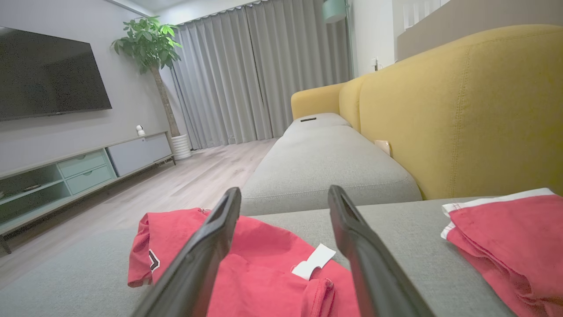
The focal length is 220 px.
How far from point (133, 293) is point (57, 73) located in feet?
9.128

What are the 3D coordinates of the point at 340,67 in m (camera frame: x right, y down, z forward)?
(0.917, -1.707, 3.375)

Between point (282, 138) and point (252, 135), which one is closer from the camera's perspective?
point (282, 138)

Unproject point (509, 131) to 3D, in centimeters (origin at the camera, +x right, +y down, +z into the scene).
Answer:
(49.7, -9.8, 45.2)

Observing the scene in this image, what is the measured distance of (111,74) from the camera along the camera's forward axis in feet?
8.580

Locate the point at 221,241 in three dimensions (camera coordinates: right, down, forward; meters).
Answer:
(-0.023, 0.025, 0.084)

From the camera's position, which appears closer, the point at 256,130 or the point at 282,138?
the point at 282,138

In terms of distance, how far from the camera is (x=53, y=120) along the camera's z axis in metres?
1.957

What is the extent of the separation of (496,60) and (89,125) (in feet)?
10.437

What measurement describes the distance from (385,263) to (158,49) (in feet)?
12.475

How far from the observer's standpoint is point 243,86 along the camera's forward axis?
366.4 cm

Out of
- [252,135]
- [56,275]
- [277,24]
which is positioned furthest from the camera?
[252,135]

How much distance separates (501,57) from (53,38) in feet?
10.565

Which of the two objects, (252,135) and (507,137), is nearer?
(507,137)

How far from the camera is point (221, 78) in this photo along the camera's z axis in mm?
3659

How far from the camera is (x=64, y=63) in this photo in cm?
202.0

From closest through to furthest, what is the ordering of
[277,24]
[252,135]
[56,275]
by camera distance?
1. [56,275]
2. [277,24]
3. [252,135]

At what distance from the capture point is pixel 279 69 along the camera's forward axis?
3503mm

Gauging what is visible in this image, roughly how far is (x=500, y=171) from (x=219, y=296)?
641 millimetres

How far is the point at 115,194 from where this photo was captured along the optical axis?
2208 millimetres

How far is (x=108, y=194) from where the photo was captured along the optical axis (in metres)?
2.252

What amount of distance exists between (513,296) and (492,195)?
1.436 feet

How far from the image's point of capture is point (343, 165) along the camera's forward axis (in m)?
0.716
